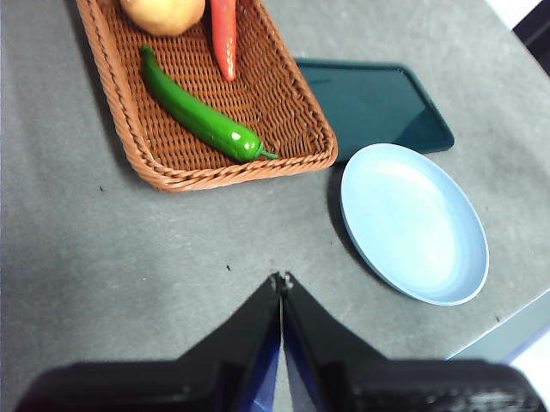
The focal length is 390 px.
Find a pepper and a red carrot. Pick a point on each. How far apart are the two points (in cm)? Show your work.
Pepper: at (199, 112), depth ≈ 35.0 cm
Red carrot: at (223, 35), depth ≈ 41.0 cm
Gap across the image ≈ 9.5 cm
Depth gap = 41.0 - 35.0 = 6.0 cm
Straight-line distance = sqrt(gap across the image^2 + depth gap^2) = sqrt(9.5^2 + 6.0^2) = 11.2 cm
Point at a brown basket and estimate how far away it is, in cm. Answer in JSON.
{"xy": [128, 128], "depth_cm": 28.8}
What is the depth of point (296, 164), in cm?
34.1
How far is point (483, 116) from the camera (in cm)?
66.4
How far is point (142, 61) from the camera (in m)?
0.39
